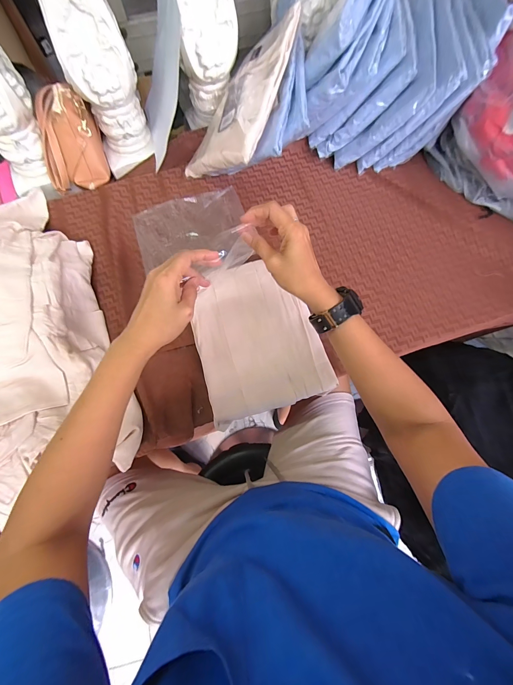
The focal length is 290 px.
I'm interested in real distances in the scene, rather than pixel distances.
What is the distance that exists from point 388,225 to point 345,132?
20.2 cm

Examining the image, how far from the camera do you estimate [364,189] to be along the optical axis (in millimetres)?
622

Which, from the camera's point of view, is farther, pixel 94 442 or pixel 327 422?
pixel 327 422

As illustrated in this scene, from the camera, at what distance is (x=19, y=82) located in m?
0.509

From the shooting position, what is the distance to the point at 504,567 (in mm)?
195

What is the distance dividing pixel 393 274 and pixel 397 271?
0.011 metres

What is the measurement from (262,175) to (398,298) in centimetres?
39.4

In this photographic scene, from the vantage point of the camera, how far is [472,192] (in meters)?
0.572

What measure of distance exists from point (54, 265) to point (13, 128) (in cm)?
29.5

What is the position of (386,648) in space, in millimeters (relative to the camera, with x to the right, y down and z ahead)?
(95, 223, 208)

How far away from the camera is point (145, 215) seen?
591 millimetres

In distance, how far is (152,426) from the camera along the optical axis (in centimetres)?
46.6

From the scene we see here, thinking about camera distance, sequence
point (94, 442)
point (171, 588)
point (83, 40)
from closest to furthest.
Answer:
point (94, 442)
point (171, 588)
point (83, 40)

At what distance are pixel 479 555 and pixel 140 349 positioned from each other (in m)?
0.353

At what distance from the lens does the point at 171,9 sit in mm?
488

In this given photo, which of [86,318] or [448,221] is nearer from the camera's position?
[86,318]

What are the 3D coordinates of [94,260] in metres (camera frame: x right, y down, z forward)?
(-0.321, -0.163, 0.566)

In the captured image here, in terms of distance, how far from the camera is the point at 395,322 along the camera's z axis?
0.538 meters

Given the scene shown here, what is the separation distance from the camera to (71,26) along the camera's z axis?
1.478 ft

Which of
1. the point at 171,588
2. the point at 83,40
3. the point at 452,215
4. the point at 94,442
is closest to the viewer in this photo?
the point at 94,442

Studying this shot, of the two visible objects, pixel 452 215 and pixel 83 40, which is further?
pixel 452 215

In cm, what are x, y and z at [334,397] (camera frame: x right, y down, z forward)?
(16.1, 11.3, 59.1)

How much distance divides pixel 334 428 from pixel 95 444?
0.431 m
